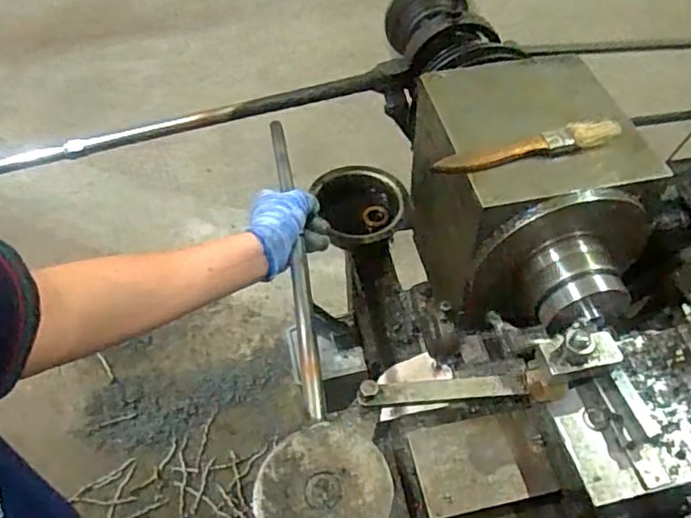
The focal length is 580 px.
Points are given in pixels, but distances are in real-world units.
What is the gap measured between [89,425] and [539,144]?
1307 mm

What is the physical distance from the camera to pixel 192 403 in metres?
1.443

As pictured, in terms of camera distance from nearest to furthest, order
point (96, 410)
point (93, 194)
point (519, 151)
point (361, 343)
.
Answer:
point (519, 151)
point (361, 343)
point (96, 410)
point (93, 194)

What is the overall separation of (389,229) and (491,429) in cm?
33.8

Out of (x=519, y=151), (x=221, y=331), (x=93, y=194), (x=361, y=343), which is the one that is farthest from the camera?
(x=93, y=194)

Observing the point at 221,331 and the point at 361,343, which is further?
the point at 221,331

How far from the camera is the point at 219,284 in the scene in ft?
1.778

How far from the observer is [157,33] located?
267.6 cm

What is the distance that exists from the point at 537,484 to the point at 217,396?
3.741 feet

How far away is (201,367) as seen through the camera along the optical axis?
4.951 feet

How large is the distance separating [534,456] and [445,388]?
0.280 ft

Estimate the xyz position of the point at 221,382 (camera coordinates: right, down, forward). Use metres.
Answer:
(-0.315, 0.314, 1.485)

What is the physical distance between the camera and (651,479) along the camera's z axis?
0.389 meters

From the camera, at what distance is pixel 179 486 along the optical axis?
51.33 inches

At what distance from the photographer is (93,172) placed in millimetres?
1929

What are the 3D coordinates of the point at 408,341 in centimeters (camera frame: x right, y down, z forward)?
(7.7, 10.1, 70.4)

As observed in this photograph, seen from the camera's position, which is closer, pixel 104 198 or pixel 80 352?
pixel 80 352

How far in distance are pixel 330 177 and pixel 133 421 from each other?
0.920 meters

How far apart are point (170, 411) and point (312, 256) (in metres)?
0.570

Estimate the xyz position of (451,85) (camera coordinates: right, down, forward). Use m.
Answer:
(0.095, -0.155, 0.514)

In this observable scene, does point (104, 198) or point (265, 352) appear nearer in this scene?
point (265, 352)

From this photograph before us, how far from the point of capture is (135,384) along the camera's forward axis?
1.474 metres

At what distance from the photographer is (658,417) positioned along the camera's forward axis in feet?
1.367
